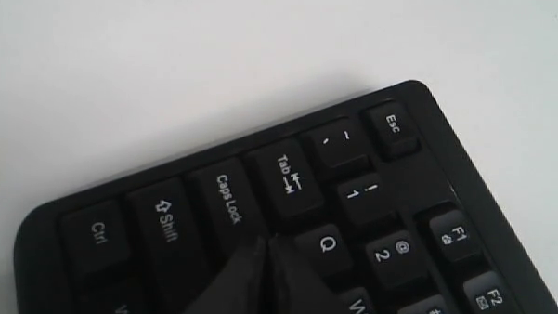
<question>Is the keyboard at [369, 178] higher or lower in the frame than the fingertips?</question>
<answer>Higher</answer>
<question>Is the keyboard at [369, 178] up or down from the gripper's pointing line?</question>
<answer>Up</answer>
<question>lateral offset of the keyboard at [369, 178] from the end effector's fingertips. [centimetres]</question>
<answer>3.2 cm right</answer>
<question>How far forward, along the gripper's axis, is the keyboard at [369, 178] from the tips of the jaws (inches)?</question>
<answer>About 1.1 in</answer>
